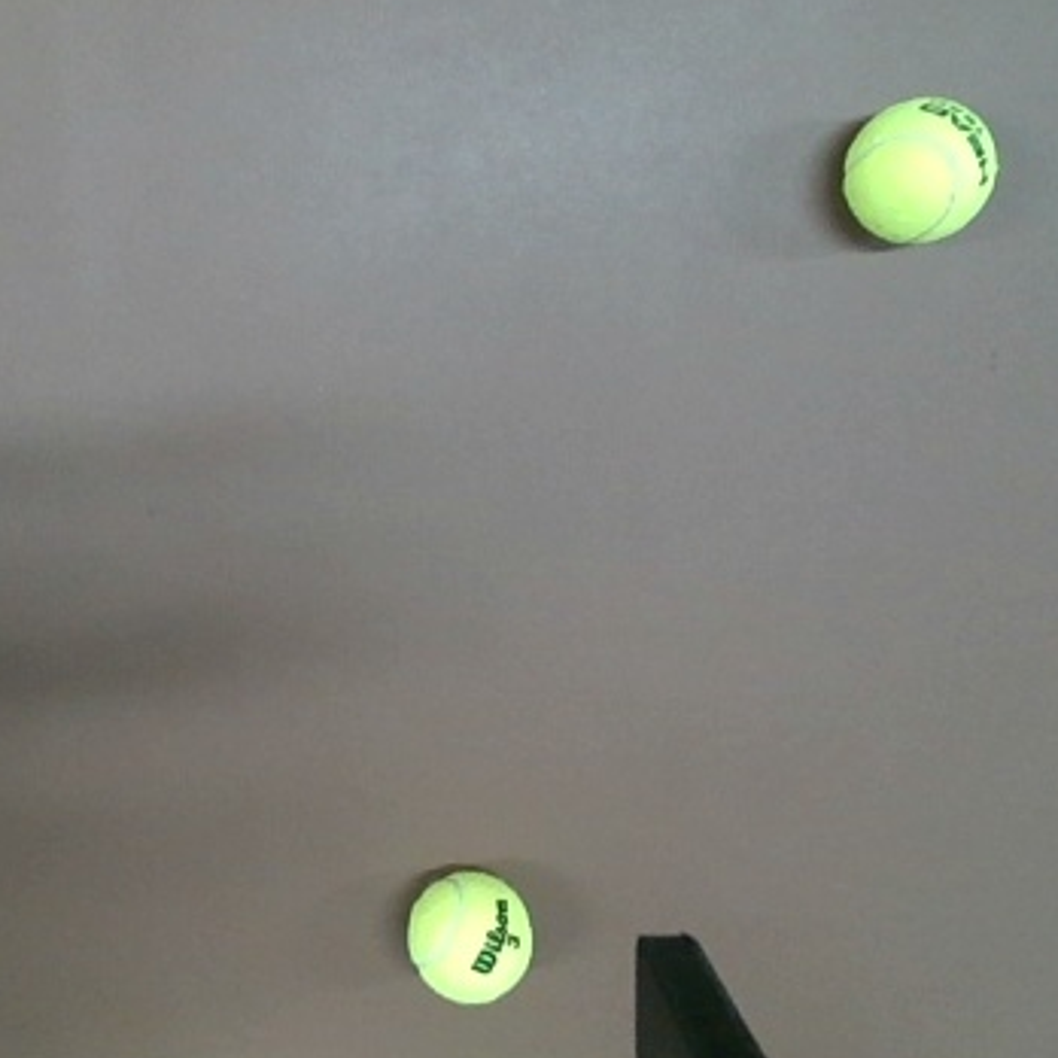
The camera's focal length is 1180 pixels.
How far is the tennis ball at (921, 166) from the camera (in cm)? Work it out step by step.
Actual size ≈ 6.3 cm
Edge pixels: (921, 98), (921, 241)
Size in pixels = 241 - 98 = 143 px
Depth = focal length × actual size / size in pixels = 1180 × 6.3 / 143 = 52.0 cm
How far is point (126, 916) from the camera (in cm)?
66.5
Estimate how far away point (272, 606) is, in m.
0.625
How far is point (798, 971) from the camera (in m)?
0.681
